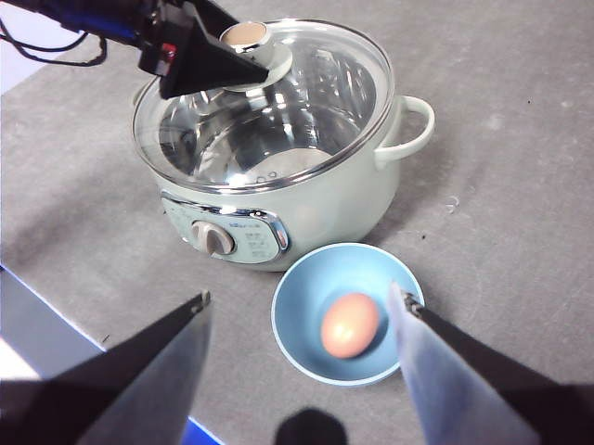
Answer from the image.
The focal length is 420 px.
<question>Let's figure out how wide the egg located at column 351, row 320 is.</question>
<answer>Best guess: 4cm.</answer>
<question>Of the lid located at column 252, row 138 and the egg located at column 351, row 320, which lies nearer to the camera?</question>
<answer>Looks like the egg.</answer>
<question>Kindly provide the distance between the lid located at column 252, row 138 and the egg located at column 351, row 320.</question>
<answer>Somewhere around 24cm.</answer>
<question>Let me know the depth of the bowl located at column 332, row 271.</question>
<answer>It's about 38cm away.</answer>
